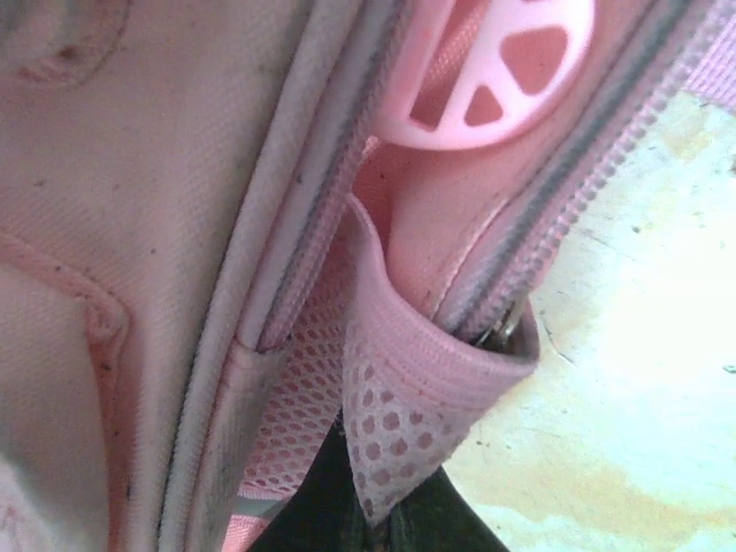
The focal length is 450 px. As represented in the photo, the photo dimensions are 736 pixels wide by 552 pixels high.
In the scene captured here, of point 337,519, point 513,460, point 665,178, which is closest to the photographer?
point 337,519

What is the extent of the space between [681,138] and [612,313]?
0.117ft

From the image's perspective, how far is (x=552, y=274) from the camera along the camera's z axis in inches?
3.71

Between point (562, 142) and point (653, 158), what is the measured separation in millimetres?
29

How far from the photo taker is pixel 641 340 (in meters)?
0.094

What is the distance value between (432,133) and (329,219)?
2.2 cm

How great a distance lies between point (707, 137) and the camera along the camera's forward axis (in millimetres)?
78

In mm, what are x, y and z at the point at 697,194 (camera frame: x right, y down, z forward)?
(61, -15, 82)

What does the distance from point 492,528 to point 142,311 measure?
10.8 centimetres

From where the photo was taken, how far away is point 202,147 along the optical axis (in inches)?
2.75

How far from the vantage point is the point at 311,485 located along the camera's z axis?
6.7cm

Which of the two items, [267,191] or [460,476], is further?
[460,476]

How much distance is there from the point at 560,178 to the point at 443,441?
4.4 cm

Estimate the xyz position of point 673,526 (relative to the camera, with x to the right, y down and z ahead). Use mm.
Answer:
(75, 60, 108)

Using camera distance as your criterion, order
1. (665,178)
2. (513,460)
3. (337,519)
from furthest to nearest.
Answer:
(513,460) > (665,178) > (337,519)

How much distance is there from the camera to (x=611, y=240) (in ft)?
0.292

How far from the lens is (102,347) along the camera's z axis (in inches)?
3.12

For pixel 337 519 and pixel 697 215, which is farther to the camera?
pixel 697 215

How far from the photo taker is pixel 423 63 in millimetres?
73

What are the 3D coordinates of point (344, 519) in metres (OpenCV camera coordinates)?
(-0.003, 0.033, 0.061)

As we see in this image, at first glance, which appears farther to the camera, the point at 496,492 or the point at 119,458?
the point at 496,492

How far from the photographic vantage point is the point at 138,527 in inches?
3.58

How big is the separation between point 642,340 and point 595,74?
0.059 metres
